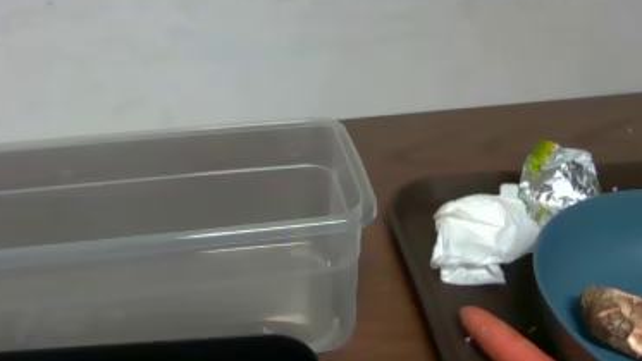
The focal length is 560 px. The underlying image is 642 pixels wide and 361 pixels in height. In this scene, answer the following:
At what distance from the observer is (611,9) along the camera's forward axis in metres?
0.619

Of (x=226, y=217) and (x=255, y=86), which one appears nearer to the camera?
(x=226, y=217)

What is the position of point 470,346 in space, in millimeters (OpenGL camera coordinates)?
(87, -97, -322)

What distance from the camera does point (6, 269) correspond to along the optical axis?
0.830 ft

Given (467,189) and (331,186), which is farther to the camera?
(467,189)

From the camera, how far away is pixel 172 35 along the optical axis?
1.844ft

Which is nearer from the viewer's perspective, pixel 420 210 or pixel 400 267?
pixel 400 267

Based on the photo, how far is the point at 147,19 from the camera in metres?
0.552

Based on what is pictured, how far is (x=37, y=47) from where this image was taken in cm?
54.9

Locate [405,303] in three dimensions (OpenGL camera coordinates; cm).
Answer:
(5.5, -8.0, -35.9)

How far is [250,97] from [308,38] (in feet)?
0.287

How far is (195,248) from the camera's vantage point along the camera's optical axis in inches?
10.40

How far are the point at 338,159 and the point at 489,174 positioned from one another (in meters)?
0.182

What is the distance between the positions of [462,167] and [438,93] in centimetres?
14.2

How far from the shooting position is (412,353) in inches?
12.66

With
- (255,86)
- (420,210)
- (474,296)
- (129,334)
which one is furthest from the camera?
(255,86)

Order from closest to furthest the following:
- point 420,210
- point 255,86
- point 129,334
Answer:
point 129,334 → point 420,210 → point 255,86

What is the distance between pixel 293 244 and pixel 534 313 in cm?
16.8

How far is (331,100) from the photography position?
62.0cm

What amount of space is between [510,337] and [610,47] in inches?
18.68

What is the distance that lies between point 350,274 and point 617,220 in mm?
194

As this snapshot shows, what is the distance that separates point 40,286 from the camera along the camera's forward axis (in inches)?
10.47

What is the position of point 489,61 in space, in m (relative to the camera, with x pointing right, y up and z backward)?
(0.187, 0.132, -0.626)
